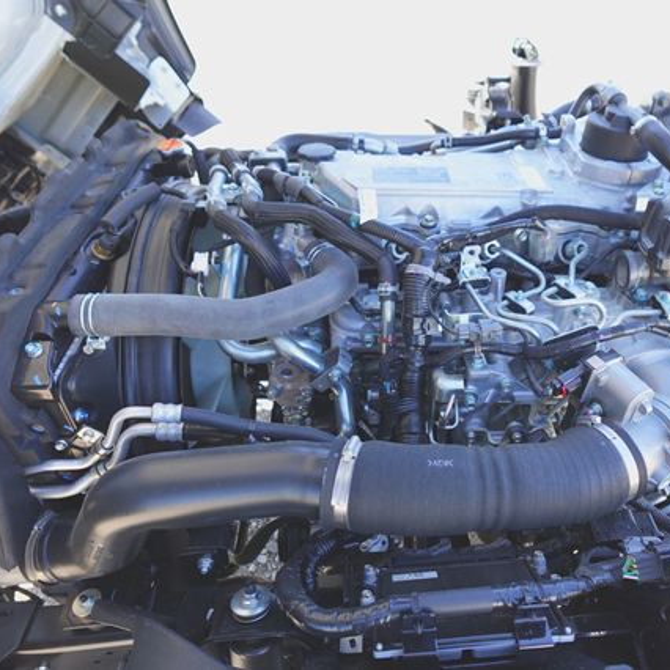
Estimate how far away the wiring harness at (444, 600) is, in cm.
58.0
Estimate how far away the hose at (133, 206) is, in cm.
69.0
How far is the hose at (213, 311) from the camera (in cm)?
67.0
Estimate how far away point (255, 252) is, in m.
0.655
